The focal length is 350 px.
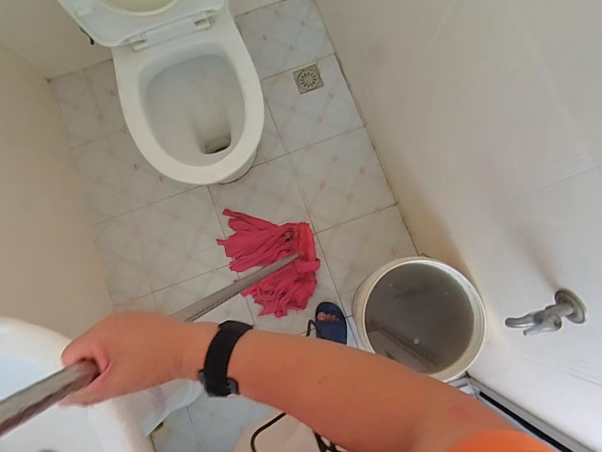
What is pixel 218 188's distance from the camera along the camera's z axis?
3.988ft

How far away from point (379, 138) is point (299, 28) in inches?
21.20

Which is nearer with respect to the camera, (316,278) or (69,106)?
(316,278)

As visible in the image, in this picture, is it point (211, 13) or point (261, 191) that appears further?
point (261, 191)

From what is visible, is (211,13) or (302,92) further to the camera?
(302,92)

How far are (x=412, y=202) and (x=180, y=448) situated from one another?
3.600ft

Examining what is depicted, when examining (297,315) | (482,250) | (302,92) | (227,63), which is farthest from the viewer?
(302,92)

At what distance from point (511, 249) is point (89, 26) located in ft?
3.32

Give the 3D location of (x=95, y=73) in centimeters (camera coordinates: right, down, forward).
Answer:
(-72.8, -53.8, 121.9)

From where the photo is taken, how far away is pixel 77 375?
27.3 cm

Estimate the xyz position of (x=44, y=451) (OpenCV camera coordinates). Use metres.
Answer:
(-0.411, 0.361, 0.528)

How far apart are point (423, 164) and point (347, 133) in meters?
0.36

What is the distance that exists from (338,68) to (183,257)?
885 millimetres

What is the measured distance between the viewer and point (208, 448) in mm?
1117

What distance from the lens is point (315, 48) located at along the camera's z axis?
4.356ft

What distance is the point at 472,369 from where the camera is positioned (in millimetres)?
1107

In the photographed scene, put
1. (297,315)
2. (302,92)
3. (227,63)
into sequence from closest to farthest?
(227,63), (297,315), (302,92)

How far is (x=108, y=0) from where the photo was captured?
753 mm

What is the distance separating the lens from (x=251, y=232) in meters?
1.19

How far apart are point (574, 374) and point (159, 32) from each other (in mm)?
1148

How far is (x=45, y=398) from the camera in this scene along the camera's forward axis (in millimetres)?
243

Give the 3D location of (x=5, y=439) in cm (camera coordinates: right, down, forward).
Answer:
(-45.7, 33.1, 50.8)

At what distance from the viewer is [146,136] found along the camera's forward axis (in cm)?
85.2
